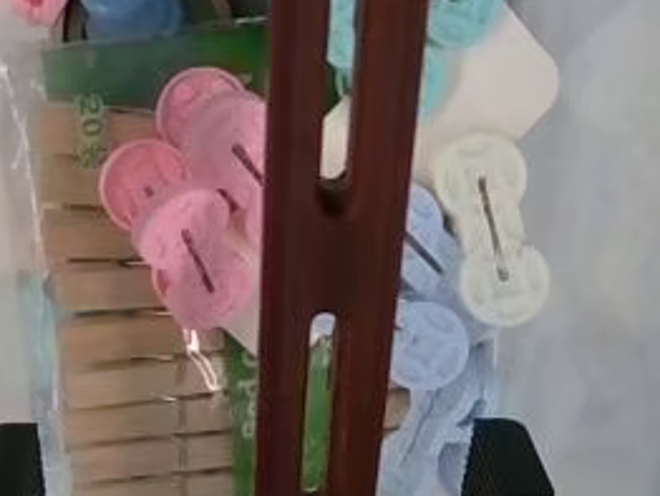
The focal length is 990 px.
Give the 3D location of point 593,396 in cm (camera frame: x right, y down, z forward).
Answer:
(8.8, 5.1, 34.7)

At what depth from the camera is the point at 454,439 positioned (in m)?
0.314

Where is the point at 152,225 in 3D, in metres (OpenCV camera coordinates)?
(-0.046, -0.006, 0.251)

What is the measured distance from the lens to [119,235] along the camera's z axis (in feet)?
0.912

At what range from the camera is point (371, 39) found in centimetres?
12.1

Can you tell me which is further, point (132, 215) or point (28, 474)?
point (132, 215)

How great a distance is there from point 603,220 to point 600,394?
6.4 cm

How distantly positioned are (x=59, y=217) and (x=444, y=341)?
0.380 ft

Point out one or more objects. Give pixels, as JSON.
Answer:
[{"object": "handle", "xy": [331, 124]}]

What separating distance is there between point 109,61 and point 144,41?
0.035 ft

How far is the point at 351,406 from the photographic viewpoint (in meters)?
0.138

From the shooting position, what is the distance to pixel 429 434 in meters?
0.309

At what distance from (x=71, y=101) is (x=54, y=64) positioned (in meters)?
0.011

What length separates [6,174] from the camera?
28.4 cm

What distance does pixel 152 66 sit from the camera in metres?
0.266

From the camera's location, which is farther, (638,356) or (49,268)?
(638,356)

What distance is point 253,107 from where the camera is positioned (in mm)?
251

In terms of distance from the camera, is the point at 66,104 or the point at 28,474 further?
the point at 66,104
